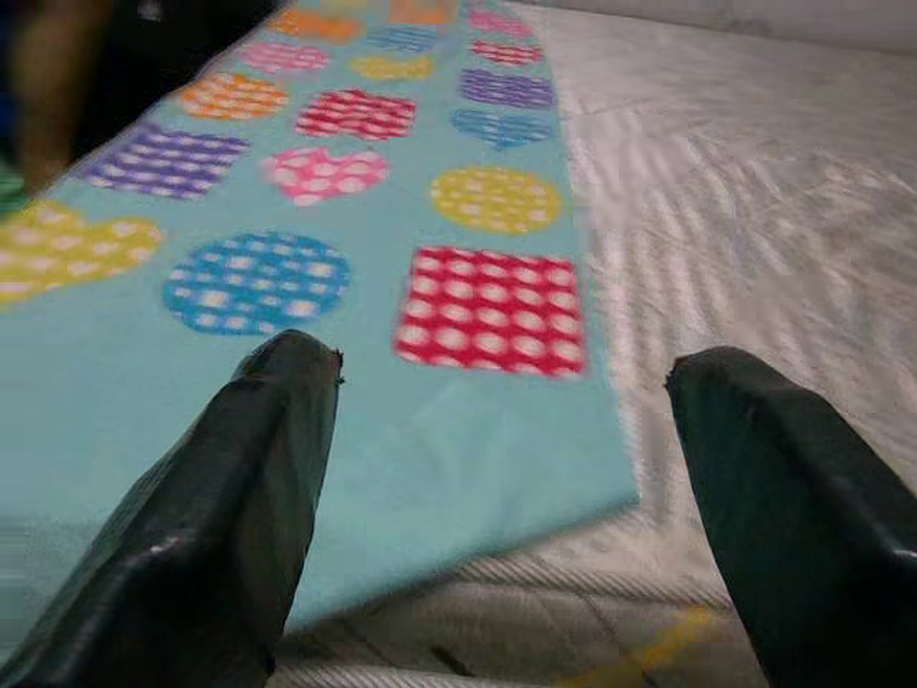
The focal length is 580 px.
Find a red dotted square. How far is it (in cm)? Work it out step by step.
Position in the image: (482, 308)
Edge pixels: (404, 301), (582, 320)
Apparent size = sqrt((582 - 404)^2 + (320 - 301)^2) = 179 px
Real size: about 13.8 cm
Distance from the camera = focal length * real size / apparent size = 580 * 13.8 / 179 = 44.7 cm
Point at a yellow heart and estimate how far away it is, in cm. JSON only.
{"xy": [52, 250], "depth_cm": 45.0}
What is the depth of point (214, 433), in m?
0.065
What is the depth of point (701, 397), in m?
0.091
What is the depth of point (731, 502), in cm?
8.2
